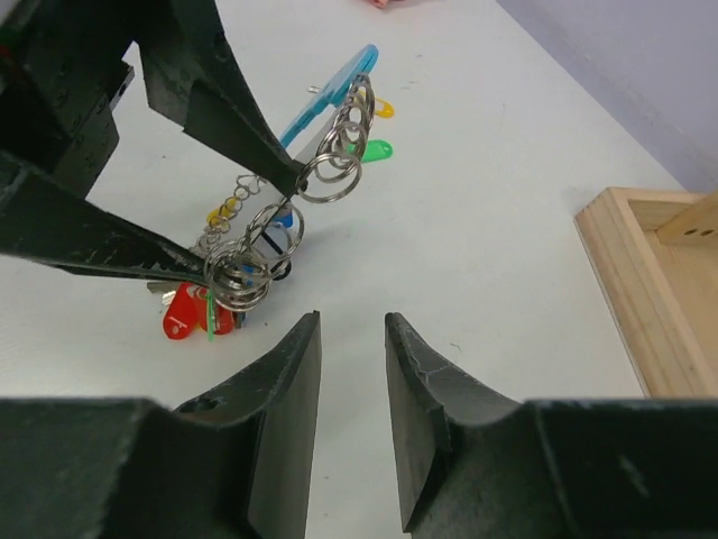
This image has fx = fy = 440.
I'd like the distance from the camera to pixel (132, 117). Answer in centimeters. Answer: 37 cm
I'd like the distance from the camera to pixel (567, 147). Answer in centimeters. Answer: 50 cm
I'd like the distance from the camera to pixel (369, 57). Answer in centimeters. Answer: 18 cm
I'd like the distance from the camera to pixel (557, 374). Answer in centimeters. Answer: 35 cm
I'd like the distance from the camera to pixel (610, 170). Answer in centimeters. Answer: 49 cm
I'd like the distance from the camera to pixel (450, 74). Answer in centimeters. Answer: 51 cm
